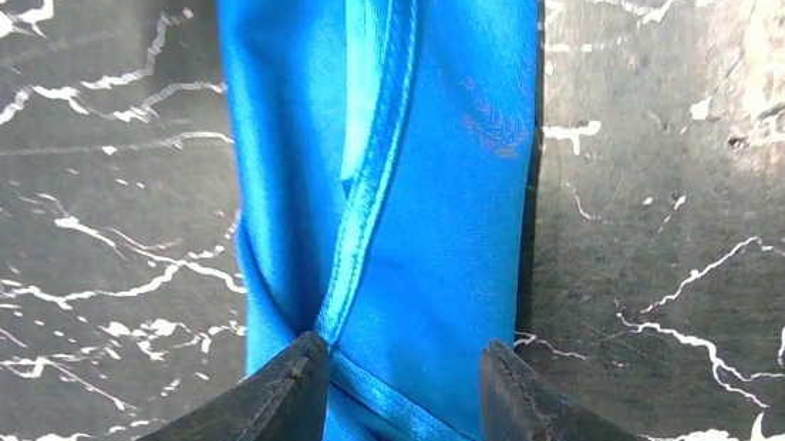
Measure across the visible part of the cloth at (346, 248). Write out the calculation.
Physical span: about 8.2 cm
Edge pixels: (238, 248), (518, 248)
Span in pixels = 518 - 238 = 280 px
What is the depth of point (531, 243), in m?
0.19
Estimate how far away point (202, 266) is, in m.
0.22
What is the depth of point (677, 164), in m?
0.17
